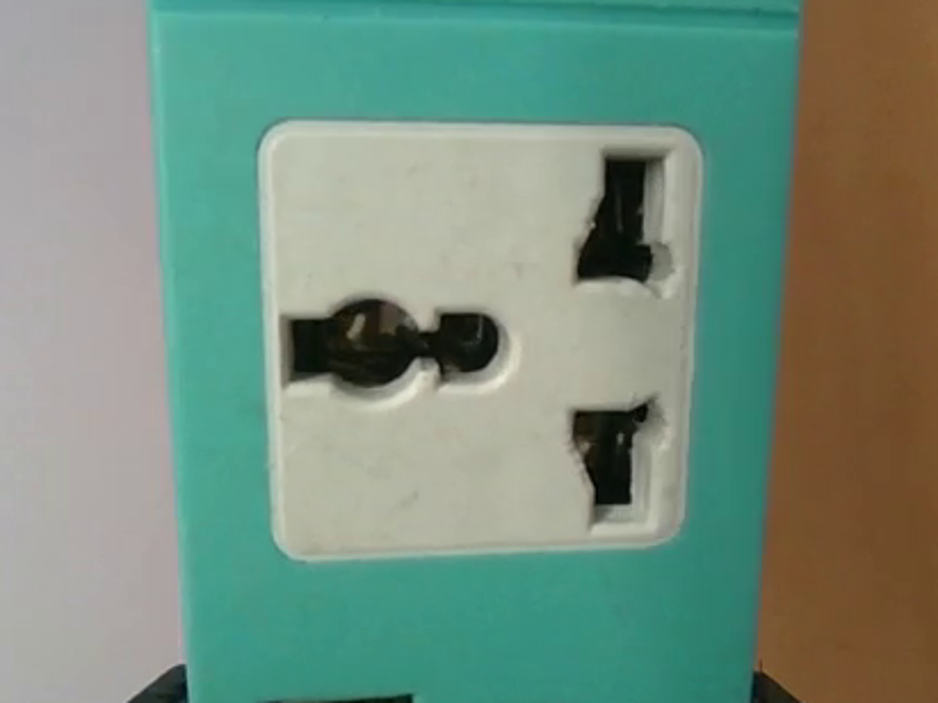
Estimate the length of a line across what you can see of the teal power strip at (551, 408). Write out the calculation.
Actual size ~ 4.9 cm
Endpoints: (174, 408), (770, 408)
Size in pixels = 770 - 174 = 596 px
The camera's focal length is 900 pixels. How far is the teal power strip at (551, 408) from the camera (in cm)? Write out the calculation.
Distance = focal length * actual size / size in pixels = 900 * 4.9 / 596 = 7.4 cm
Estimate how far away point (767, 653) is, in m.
0.467
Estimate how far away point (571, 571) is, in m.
0.075
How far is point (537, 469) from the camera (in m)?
0.074
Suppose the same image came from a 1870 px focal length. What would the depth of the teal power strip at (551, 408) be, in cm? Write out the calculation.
Distance = focal length * actual size / size in pixels = 1870 * 4.9 / 596 = 15.4 cm
